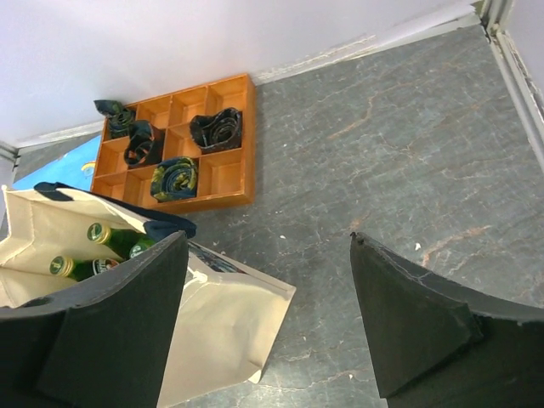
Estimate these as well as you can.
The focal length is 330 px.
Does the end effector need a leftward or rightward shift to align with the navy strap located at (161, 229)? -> From what I can see, left.
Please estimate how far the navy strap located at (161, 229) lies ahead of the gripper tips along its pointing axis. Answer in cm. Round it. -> 11 centimetres along the approach axis.
